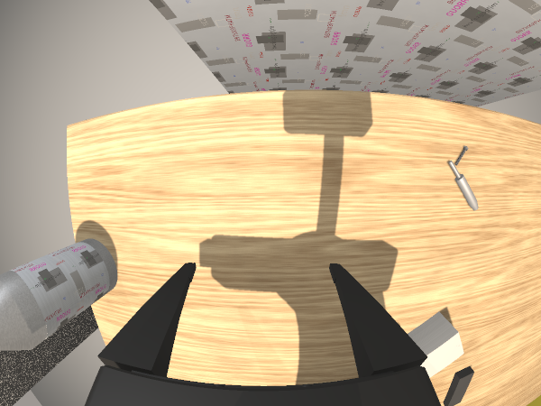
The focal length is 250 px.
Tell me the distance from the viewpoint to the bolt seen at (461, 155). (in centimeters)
17.4cm
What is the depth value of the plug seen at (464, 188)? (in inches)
6.8in
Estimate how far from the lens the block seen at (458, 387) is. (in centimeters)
20.0cm
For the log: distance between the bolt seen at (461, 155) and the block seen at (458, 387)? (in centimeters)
31.2cm
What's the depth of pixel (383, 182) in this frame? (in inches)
7.4in
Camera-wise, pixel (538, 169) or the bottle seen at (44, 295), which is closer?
the bottle seen at (44, 295)
